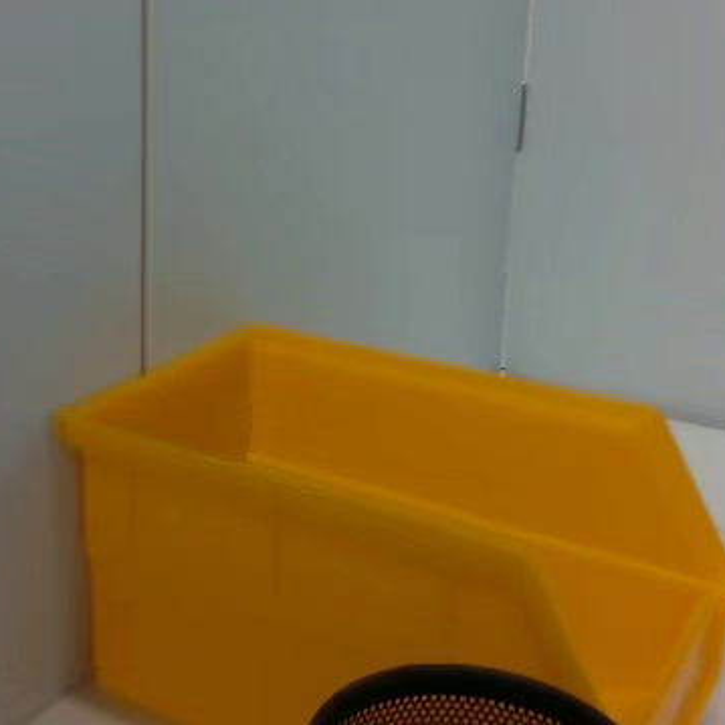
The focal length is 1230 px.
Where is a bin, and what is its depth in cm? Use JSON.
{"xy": [408, 546], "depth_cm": 38.2}
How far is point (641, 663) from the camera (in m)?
0.472
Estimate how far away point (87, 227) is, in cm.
45.8
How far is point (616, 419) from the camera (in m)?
0.470
